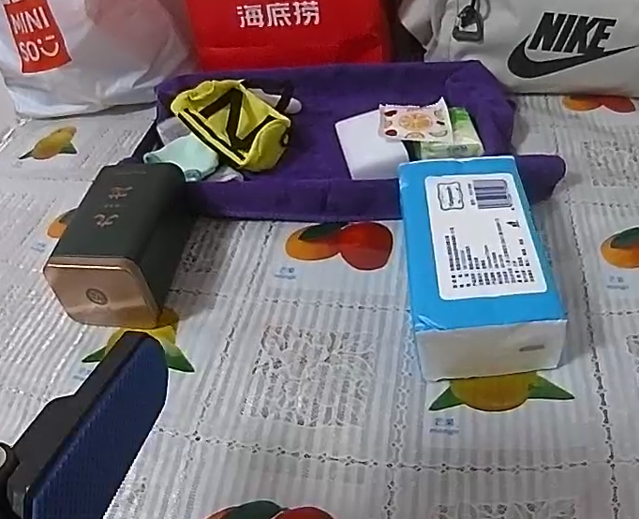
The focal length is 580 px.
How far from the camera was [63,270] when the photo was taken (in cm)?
38.4

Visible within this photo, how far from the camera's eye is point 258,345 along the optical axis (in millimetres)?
393

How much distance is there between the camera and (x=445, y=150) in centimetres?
46.3

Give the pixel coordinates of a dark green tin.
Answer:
(121,247)

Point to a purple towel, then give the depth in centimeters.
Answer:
(335, 193), 45.2 centimeters

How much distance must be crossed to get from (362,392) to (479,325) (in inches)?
3.50

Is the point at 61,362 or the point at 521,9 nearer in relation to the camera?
the point at 61,362

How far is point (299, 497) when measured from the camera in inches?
12.20

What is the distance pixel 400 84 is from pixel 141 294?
35.4 cm

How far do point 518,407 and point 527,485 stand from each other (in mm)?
54

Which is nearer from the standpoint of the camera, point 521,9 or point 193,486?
point 193,486

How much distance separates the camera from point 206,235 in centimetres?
48.1

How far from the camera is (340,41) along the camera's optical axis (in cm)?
59.7

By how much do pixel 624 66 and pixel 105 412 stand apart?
0.605 m

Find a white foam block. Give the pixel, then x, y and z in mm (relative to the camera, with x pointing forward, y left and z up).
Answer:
[371, 147], at (477, -43, 94)

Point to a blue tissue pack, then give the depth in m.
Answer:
(481, 258), 0.342 m

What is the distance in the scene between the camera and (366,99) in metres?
0.590

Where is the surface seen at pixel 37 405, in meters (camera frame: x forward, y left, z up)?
(0.371, 0.203, -0.109)

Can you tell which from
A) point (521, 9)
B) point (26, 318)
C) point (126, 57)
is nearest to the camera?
point (26, 318)

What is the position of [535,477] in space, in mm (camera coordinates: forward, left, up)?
(292, -115, -126)

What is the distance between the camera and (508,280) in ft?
1.074
